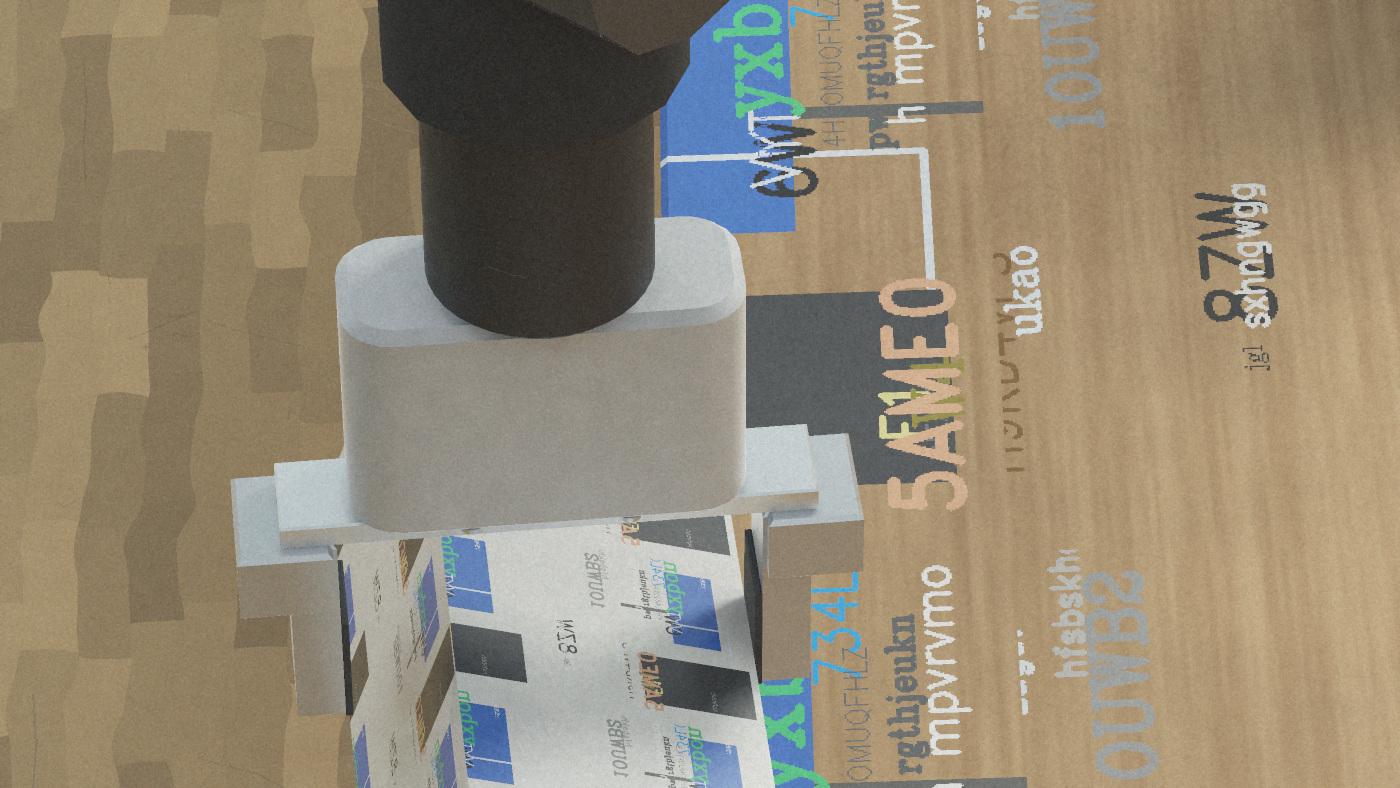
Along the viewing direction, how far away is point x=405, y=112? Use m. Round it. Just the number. 2.7
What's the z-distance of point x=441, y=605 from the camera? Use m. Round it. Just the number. 1.4
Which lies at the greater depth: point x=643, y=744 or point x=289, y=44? point x=289, y=44
